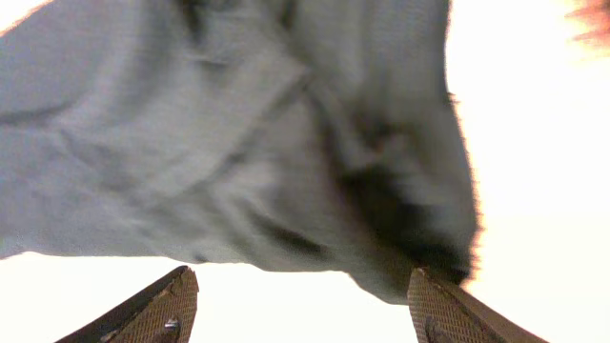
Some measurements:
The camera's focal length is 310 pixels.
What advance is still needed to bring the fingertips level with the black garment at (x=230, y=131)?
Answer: 4.2 in
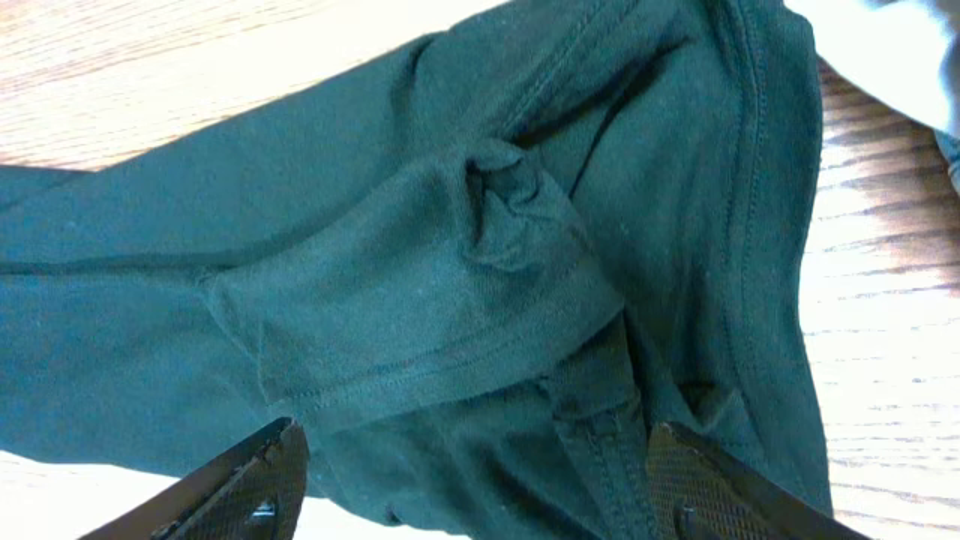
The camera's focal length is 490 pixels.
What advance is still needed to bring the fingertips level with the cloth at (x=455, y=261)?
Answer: 3.8 in
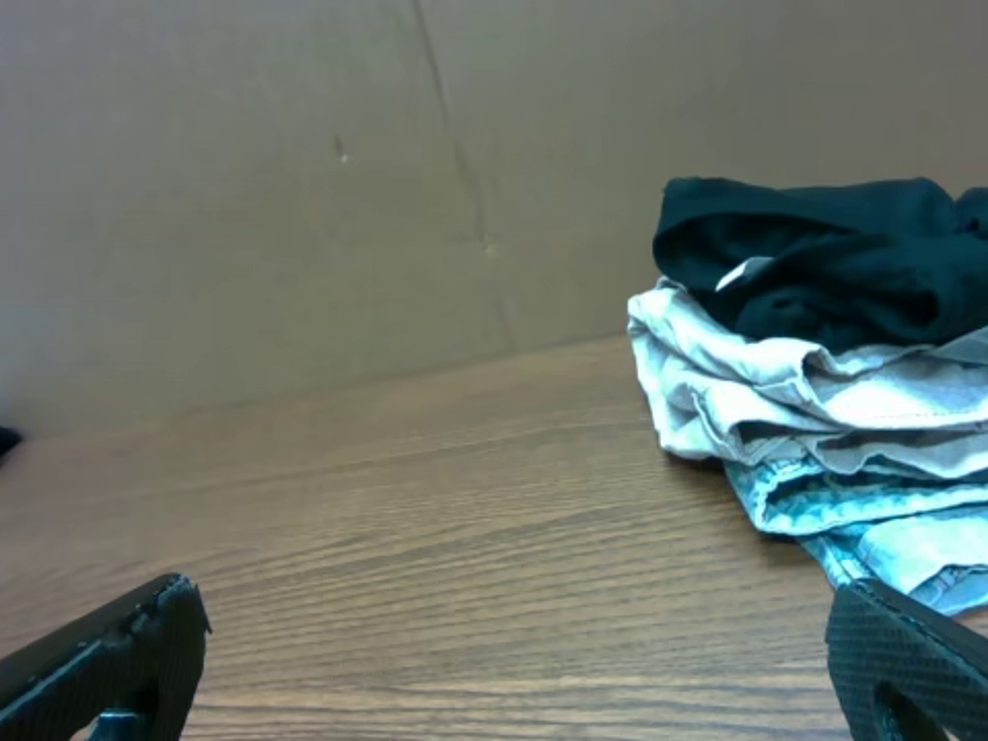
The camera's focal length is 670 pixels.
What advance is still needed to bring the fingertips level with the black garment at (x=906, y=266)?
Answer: 8.8 in
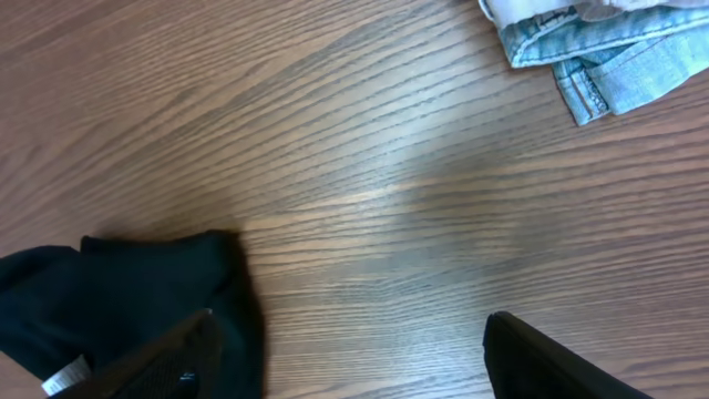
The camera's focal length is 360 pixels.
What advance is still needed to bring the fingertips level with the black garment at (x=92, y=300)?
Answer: 6.8 in
